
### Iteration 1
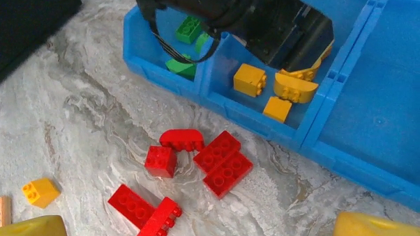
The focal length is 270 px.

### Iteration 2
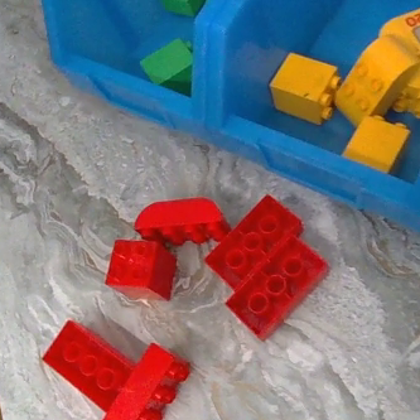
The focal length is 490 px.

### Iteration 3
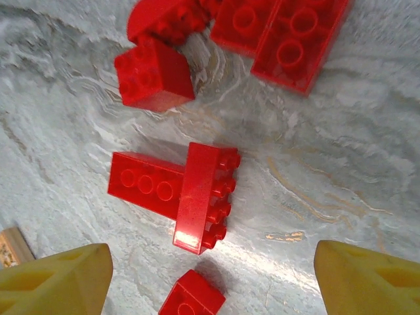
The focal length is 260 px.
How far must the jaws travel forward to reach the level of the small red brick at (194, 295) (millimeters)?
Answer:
38
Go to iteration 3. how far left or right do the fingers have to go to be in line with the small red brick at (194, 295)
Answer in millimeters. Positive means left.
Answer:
12
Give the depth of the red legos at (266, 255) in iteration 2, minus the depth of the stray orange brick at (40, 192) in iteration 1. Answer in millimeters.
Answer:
-61
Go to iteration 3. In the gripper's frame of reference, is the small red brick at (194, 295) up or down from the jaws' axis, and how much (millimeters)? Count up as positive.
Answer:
-74
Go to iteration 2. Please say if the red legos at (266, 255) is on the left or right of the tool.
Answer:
right
